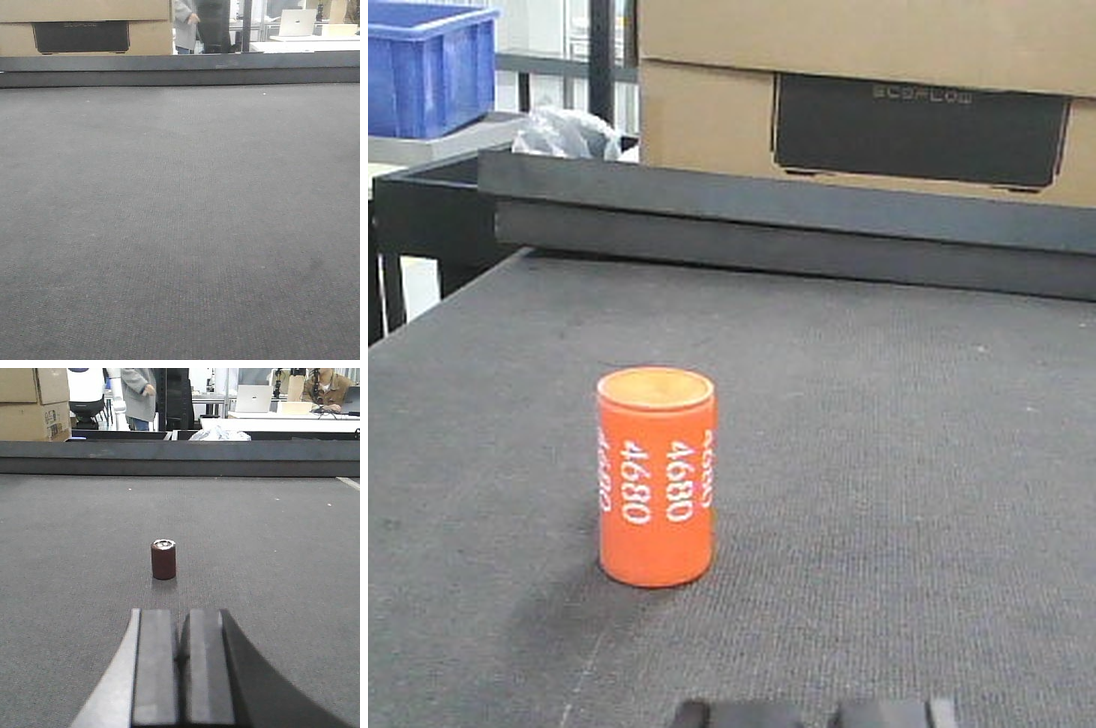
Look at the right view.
Is the orange cylinder at (659,478) more than 6 centimeters wide, edge to edge?
(a) No (b) Yes
a
Distance of the orange cylinder at (659,478) from the lens?
(a) 9 centimeters (b) 89 centimeters (c) 19 centimeters (d) 41 centimeters
d
Report the longest visible dimension of the orange cylinder at (659,478).
(a) 9 centimeters (b) 6 centimeters (c) 4 centimeters (d) 13 centimeters
a
